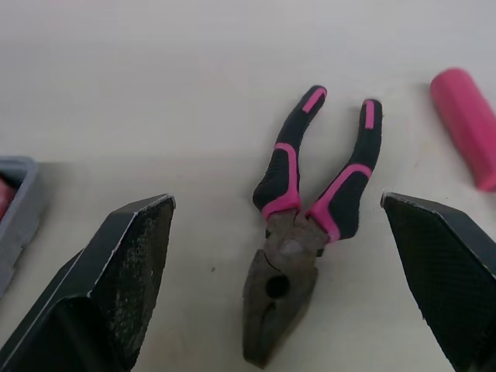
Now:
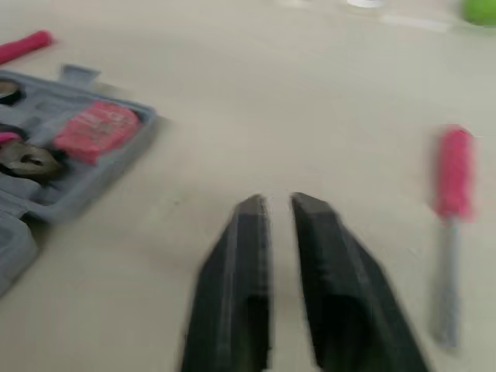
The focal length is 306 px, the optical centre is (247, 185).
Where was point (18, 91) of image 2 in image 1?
out of view
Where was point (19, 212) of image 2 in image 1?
out of view
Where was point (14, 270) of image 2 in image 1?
out of view
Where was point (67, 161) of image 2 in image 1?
out of view
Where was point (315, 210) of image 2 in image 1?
on the gripper
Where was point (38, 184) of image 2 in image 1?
out of view
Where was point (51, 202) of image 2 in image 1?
out of view
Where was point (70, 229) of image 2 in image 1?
out of view
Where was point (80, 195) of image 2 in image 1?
out of view
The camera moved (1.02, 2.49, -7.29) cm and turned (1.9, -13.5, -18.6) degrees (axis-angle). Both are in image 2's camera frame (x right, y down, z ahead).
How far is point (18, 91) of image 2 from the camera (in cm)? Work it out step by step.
Match in image 1: out of view, so can't triangulate
Depth by eye ~ 28.6 cm
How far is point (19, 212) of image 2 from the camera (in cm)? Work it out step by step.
Match in image 1: out of view, so can't triangulate
Depth by eye ~ 18.3 cm
